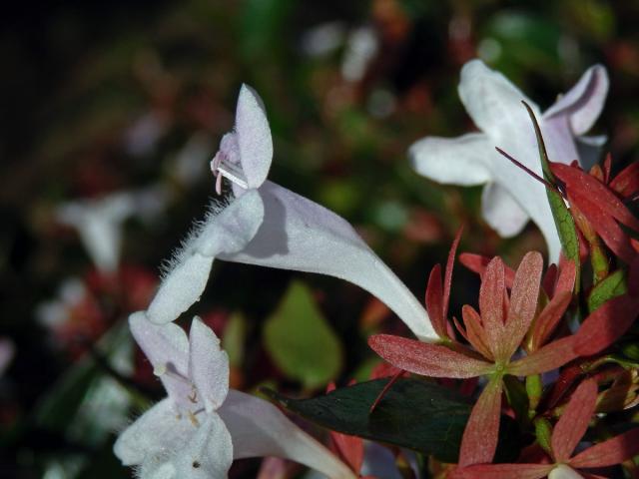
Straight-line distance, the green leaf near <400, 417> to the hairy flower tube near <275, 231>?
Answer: Approximately 1.6 cm
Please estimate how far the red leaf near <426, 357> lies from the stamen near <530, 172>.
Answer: Approximately 1.5 cm
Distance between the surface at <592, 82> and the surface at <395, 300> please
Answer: Approximately 2.7 cm
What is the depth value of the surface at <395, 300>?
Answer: Approximately 9.9 cm
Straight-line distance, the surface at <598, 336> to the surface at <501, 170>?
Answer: Approximately 3.0 cm
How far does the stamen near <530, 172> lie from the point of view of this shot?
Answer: Approximately 9.0 cm
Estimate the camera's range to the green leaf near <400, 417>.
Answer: Approximately 8.8 cm
